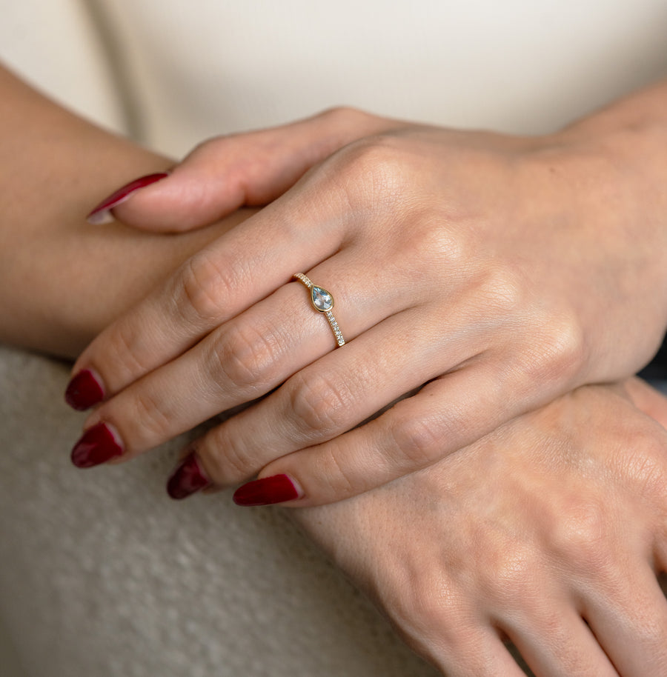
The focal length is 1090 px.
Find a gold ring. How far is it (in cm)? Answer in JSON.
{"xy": [322, 305], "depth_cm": 22.9}
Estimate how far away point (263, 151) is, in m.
0.257
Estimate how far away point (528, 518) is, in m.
0.233
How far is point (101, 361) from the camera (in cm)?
24.4
